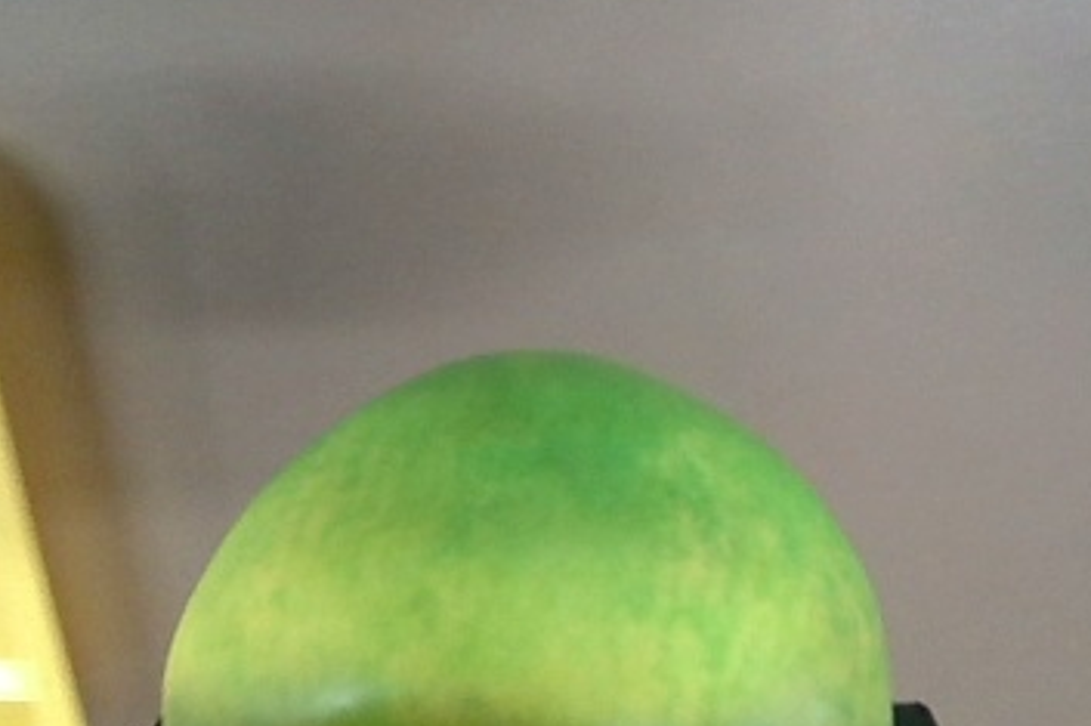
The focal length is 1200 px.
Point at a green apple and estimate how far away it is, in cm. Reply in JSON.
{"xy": [533, 684], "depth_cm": 10.9}
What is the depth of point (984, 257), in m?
0.367
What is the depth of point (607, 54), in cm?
34.2
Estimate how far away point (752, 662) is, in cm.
11.4
